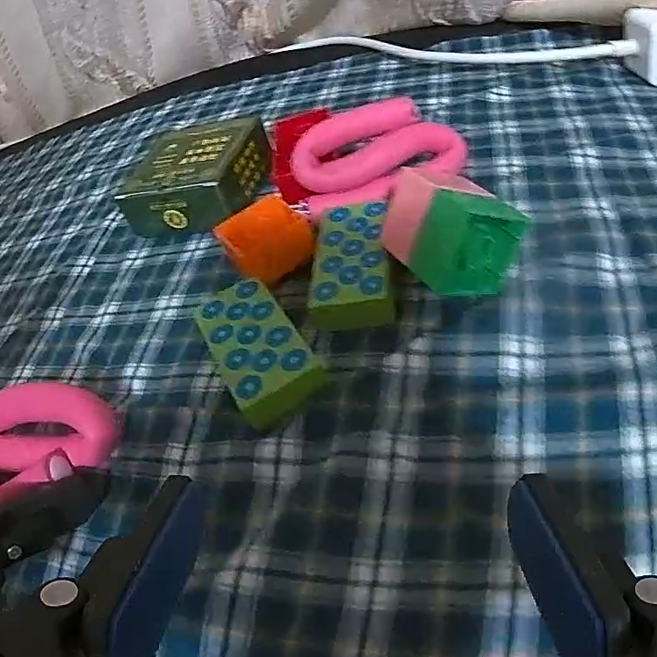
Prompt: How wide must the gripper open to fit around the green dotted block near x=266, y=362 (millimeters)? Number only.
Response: 31

